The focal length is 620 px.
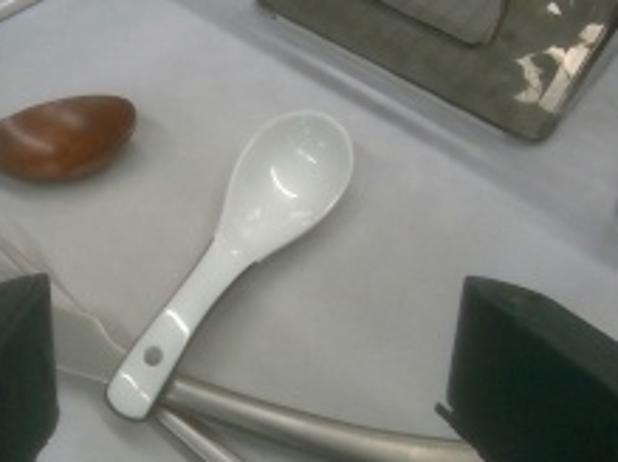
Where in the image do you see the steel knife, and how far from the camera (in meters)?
(215, 395), 0.190 meters

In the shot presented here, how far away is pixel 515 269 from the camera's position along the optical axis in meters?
0.238

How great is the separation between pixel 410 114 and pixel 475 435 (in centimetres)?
19.3

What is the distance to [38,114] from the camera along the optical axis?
236 mm

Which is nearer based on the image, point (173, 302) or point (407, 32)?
point (173, 302)

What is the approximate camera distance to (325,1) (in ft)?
0.910

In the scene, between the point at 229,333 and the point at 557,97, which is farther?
the point at 557,97

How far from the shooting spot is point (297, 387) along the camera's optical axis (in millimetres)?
206

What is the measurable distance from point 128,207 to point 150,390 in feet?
0.281

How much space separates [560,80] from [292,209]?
0.346 ft

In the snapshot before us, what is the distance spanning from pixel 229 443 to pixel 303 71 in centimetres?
17.0

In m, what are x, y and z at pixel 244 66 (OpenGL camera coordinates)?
(-0.031, 0.076, -0.285)

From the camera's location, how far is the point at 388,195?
25.1cm

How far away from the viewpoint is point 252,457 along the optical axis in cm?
19.0

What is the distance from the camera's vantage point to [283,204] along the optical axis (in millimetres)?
230

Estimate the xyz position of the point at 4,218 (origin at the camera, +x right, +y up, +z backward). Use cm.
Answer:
(-12.3, 0.6, -23.2)

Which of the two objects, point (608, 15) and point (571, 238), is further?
point (571, 238)

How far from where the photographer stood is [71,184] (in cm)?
24.3
